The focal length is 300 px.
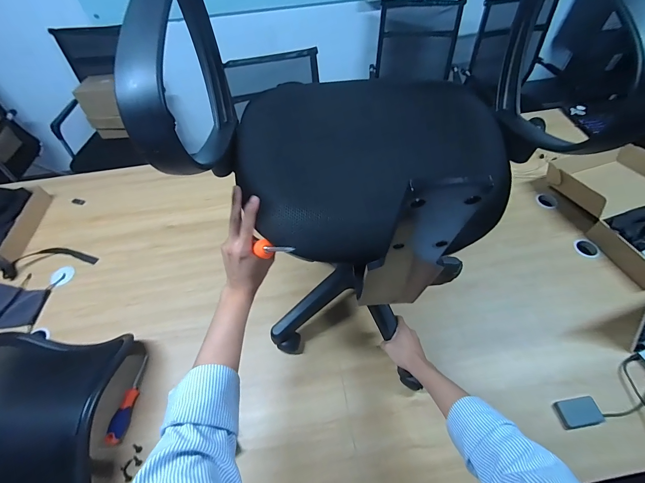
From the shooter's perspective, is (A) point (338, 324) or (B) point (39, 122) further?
(B) point (39, 122)

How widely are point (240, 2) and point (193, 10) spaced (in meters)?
1.892

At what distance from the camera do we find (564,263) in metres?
0.866

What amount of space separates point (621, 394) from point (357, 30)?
7.001 ft

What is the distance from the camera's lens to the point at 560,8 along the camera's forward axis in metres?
1.840

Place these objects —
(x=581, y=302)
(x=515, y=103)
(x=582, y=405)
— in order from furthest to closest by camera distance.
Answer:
(x=581, y=302) → (x=582, y=405) → (x=515, y=103)

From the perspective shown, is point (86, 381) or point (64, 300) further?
point (64, 300)

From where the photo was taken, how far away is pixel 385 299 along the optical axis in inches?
27.57

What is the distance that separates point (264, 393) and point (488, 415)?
48.1 centimetres

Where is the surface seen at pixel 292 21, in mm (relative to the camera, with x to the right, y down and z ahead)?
(-192, -1390, 1868)

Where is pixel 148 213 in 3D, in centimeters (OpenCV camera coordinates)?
(-64.5, -10.3, 109.5)

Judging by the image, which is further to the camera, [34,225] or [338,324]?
[34,225]

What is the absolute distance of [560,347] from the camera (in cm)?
75.8

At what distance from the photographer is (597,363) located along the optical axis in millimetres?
725

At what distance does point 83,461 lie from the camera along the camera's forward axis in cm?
55.2

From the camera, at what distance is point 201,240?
3.239 feet

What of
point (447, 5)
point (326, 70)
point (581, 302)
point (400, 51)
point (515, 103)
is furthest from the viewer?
point (326, 70)

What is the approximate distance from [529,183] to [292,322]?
3.265ft

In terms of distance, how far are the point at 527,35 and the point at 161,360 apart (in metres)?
1.015

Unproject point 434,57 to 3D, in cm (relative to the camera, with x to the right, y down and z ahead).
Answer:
(69.8, -114.8, 184.4)

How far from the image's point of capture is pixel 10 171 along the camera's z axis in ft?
5.894

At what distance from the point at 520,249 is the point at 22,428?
1.334 metres

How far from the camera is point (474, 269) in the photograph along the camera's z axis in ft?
2.787
